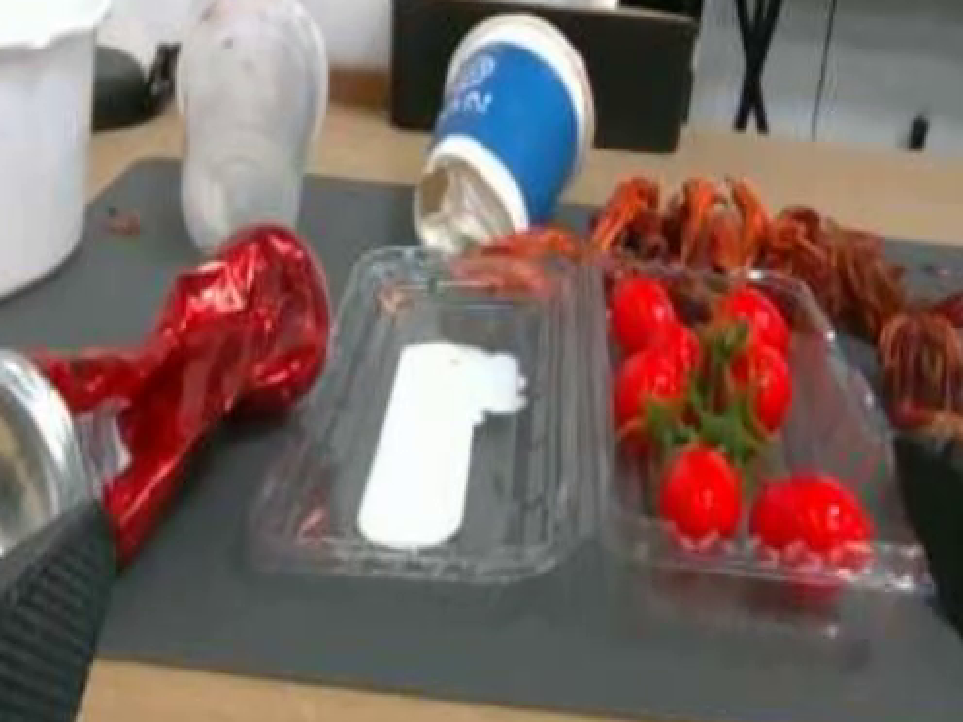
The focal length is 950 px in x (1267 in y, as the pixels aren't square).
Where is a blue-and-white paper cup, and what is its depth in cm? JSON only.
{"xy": [513, 136], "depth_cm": 49.0}
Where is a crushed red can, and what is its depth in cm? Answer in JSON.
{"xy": [33, 431], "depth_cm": 25.1}
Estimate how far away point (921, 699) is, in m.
0.26
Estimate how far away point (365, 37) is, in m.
0.79
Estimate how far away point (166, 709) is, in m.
0.26
